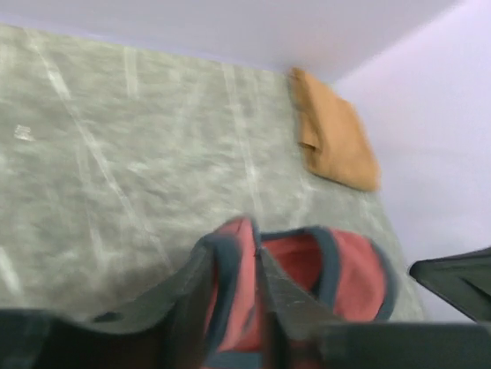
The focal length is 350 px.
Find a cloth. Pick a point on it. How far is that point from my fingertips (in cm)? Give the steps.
Where the fingertips would meet: pixel (233, 255), depth ~ 14.9 cm
Cloth: pixel (333, 141), depth ~ 54.4 cm
Ahead = object depth - fingertip depth = 54.4 - 14.9 = 39.5 cm
Right of the fingertips ~ 14.2 cm
Down from the fingertips ~ -13.2 cm
Distance = sqrt(ahead**2 + right**2 + down**2) = sqrt(39.5**2 + 14.2**2 + (-13.2)**2) = 44.0 cm
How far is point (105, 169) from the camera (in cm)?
28.5
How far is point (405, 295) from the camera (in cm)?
64.0
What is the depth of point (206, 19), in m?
0.36
